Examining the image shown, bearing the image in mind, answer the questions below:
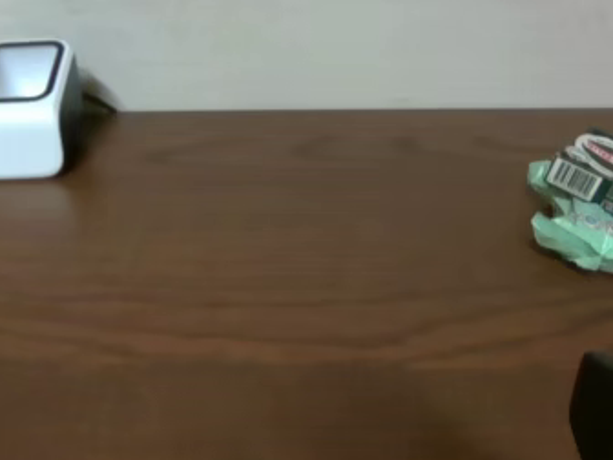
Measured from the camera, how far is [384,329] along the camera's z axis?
352 mm

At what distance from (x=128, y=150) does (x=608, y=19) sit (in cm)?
47.8

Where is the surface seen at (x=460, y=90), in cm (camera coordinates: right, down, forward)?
(15.7, -14.4, 61.5)

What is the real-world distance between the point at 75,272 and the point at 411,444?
23.7cm

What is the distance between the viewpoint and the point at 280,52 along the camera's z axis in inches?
22.75

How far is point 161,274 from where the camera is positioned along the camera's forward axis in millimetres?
388

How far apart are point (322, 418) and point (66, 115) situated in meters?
0.343

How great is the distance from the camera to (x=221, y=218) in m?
0.445

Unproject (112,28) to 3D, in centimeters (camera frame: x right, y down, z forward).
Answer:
(-19.0, -19.8, 55.6)

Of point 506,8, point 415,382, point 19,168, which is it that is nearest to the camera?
point 415,382

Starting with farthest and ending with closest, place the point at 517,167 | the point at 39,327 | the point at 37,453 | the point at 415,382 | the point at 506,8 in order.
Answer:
the point at 506,8 → the point at 517,167 → the point at 39,327 → the point at 415,382 → the point at 37,453

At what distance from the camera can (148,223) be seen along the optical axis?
43.6cm

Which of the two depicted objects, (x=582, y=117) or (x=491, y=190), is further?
(x=582, y=117)

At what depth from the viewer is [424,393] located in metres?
0.315

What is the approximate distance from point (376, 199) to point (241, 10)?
0.235m

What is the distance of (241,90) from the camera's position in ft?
1.964

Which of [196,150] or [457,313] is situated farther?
[196,150]

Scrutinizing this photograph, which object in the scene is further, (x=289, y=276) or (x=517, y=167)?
(x=517, y=167)

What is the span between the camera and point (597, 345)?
347 mm

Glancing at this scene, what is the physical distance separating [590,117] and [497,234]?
0.252 meters

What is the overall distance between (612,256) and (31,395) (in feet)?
1.146

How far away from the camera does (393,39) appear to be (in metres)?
0.580

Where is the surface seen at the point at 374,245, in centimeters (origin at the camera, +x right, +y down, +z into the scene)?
(4.7, 1.0, 42.1)
